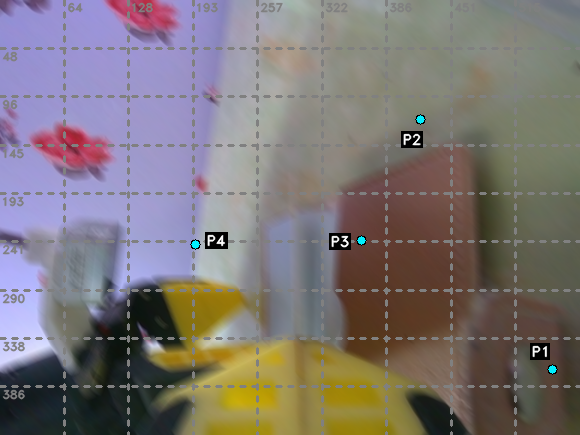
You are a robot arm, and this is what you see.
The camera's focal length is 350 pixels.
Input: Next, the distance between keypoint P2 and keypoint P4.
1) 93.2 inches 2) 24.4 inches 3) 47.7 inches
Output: 2
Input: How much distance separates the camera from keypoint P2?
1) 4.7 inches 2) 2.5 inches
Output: 1
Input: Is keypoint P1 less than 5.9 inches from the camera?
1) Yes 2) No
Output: 1
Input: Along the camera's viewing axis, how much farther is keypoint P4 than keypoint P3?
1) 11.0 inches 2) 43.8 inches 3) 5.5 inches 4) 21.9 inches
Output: 4
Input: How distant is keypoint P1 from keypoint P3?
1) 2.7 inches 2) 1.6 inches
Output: 1
